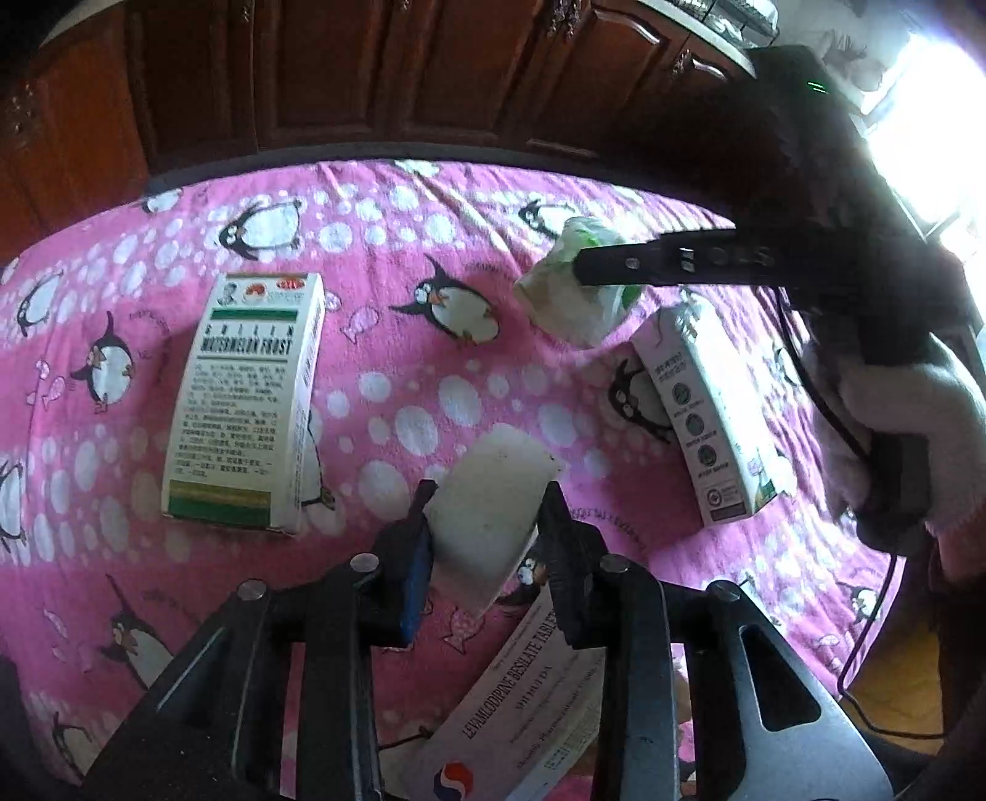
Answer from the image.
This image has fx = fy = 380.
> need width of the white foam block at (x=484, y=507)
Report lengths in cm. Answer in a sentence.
The span of the white foam block at (x=484, y=507) from edge to edge is 3.1 cm.
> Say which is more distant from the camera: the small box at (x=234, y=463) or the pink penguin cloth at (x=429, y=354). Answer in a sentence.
Comparing the small box at (x=234, y=463) with the pink penguin cloth at (x=429, y=354), the object at greater depth is the pink penguin cloth.
